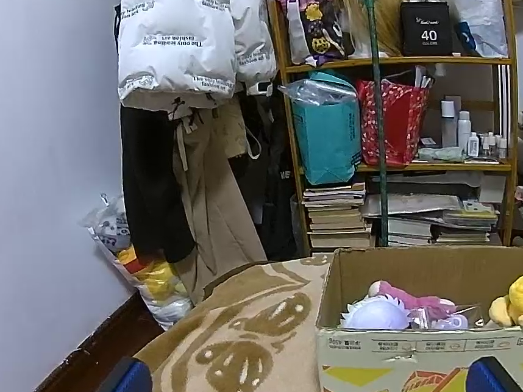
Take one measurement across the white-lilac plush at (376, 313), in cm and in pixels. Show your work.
True size ≈ 5.8 cm
Endpoints: (347, 313), (407, 314)
Size in the image = √((407 − 347)² + (314 − 313)²) = 60 px
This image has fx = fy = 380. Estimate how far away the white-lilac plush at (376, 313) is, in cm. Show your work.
Depth = focal length × true size ÷ size in the image = 380 × 5.8 ÷ 60 = 36.7 cm
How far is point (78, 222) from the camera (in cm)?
100.5
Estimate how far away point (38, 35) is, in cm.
75.5
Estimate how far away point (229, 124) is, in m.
1.078
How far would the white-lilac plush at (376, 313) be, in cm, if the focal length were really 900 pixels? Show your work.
Depth = focal length × true size ÷ size in the image = 900 × 5.8 ÷ 60 = 87.0 cm
